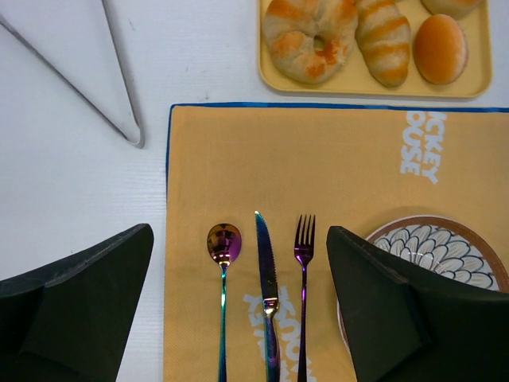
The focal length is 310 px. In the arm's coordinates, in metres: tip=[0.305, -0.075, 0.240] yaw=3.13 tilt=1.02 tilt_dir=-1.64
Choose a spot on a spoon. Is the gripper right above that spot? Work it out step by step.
Spoon: pixel (223, 238)
Where the gripper would land: (229, 235)
Error right in the image ≈ -0.006 m
Error up in the image ≈ -0.003 m
Image right, in the arm's axes = (cos(yaw), sin(yaw)) = (cos(3.13), sin(3.13)) = (-1.000, 0.012)
Image up, in the arm's axes = (-sin(yaw), cos(yaw)) = (-0.012, -1.000)
Move = error right × image right + error up × image up = -0.006 × (-1.000, 0.012) + (-0.003) × (-0.012, -1.000) = (0.006, 0.003) m
Goal = tip + move = (0.305, -0.075) + (0.006, 0.003) = (0.311, -0.072) m
Distance to move = √(0.006² + 0.003²) = 0.007 m
Lined up (within 0.02 m)? 0.007 < 0.02, so yes
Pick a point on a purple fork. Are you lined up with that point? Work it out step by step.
Purple fork: pixel (305, 243)
Where the gripper would land: (229, 235)
Error right in the image ≈ 0.091 m
Error up in the image ≈ -0.008 m
Image right, in the arm's axes = (cos(yaw), sin(yaw)) = (cos(3.13), sin(3.13)) = (-1.000, 0.012)
Image up, in the arm's axes = (-sin(yaw), cos(yaw)) = (-0.012, -1.000)
Move = error right × image right + error up × image up = 0.091 × (-1.000, 0.012) + (-0.008) × (-0.012, -1.000) = (-0.091, 0.009) m
Goal = tip + move = (0.305, -0.075) + (-0.091, 0.009) = (0.214, -0.066) m
Distance to move = √((-0.091)² + 0.009²) = 0.091 m
Lined up (within 0.02 m)? 0.091 ≥ 0.02, so no
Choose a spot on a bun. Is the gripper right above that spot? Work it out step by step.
Bun: pixel (292, 24)
Where the gripper would land: (229, 235)
Error right in the image ≈ 0.066 m
Error up in the image ≈ 0.234 m
Image right, in the arm's axes = (cos(yaw), sin(yaw)) = (cos(3.13), sin(3.13)) = (-1.000, 0.012)
Image up, in the arm's axes = (-sin(yaw), cos(yaw)) = (-0.012, -1.000)
Move = error right × image right + error up × image up = 0.066 × (-1.000, 0.012) + 0.234 × (-0.012, -1.000) = (-0.069, -0.233) m
Goal = tip + move = (0.305, -0.075) + (-0.069, -0.233) = (0.236, -0.308) m
Distance to move = √((-0.069)² + (-0.233)²) = 0.243 m
Lined up (within 0.02 m)? 0.243 ≥ 0.02, so no
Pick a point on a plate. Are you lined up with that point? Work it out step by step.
Plate: pixel (352, 79)
Where the gripper would land: (229, 235)
Error right in the image ≈ 0.155 m
Error up in the image ≈ 0.199 m
Image right, in the arm's axes = (cos(yaw), sin(yaw)) = (cos(3.13), sin(3.13)) = (-1.000, 0.012)
Image up, in the arm's axes = (-sin(yaw), cos(yaw)) = (-0.012, -1.000)
Move = error right × image right + error up × image up = 0.155 × (-1.000, 0.012) + 0.199 × (-0.012, -1.000) = (-0.157, -0.197) m
Goal = tip + move = (0.305, -0.075) + (-0.157, -0.197) = (0.148, -0.272) m
Distance to move = √((-0.157)² + (-0.197)²) = 0.252 m
Lined up (within 0.02 m)? 0.252 ≥ 0.02, so no
